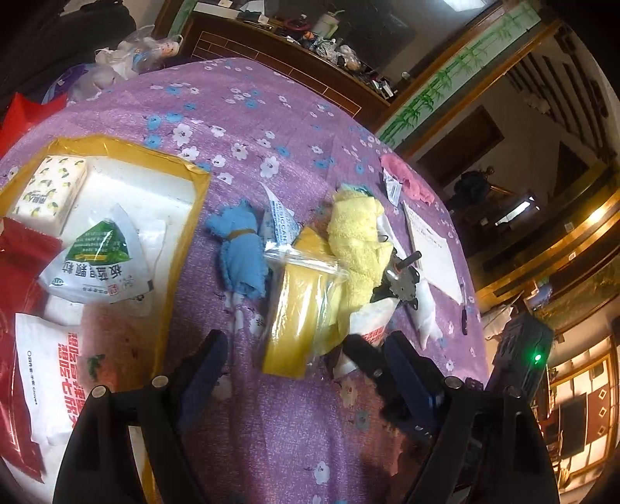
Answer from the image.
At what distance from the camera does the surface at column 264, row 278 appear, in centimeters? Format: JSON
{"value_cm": 16}
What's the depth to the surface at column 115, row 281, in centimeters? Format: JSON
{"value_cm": 11}
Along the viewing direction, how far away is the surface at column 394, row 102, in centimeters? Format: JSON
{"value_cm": 95}
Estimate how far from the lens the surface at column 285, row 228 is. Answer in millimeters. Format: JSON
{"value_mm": 195}
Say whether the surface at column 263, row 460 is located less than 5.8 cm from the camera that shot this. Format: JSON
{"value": false}
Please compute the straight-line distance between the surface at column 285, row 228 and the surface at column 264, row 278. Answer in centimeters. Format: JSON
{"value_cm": 5}
